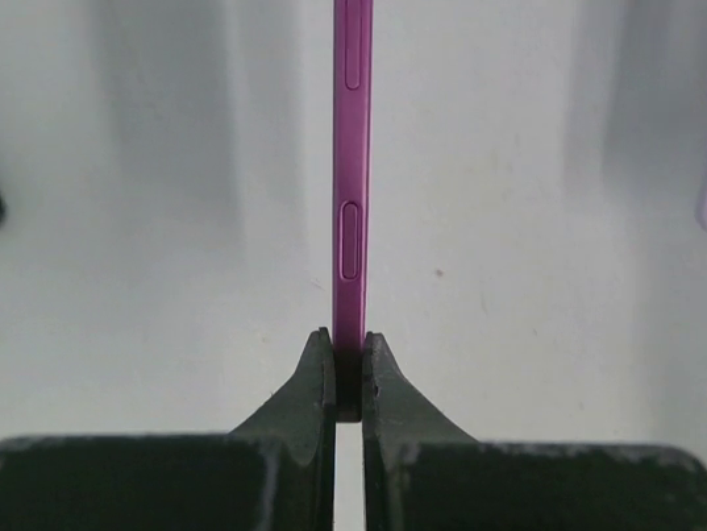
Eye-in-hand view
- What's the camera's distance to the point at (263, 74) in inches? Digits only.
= 9.6
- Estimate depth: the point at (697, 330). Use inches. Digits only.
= 13.9
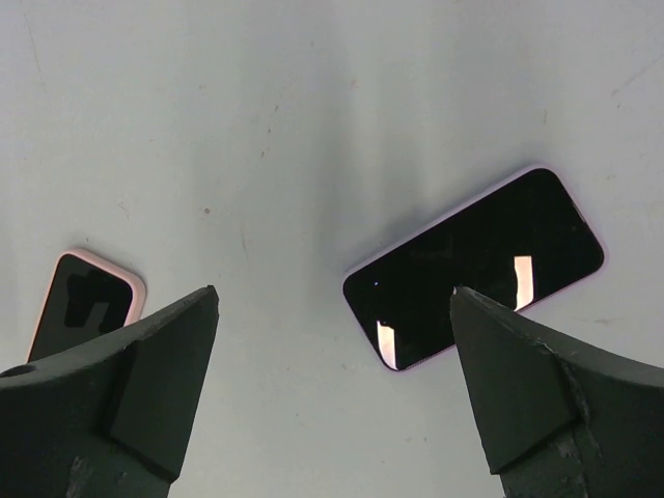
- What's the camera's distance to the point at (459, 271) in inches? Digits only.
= 9.7
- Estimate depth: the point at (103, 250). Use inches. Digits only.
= 12.1
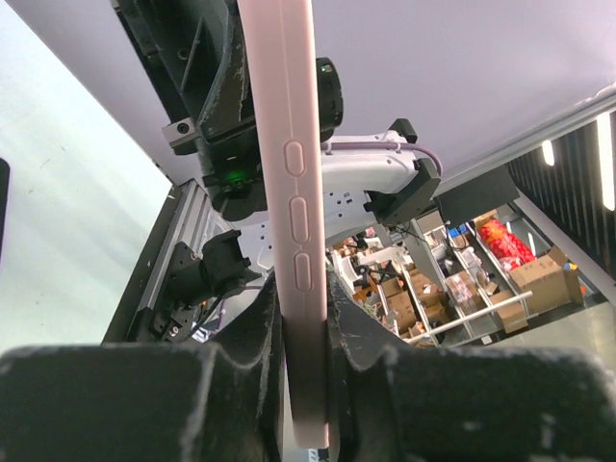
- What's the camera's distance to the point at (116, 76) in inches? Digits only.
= 27.2
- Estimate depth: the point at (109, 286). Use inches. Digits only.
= 19.4
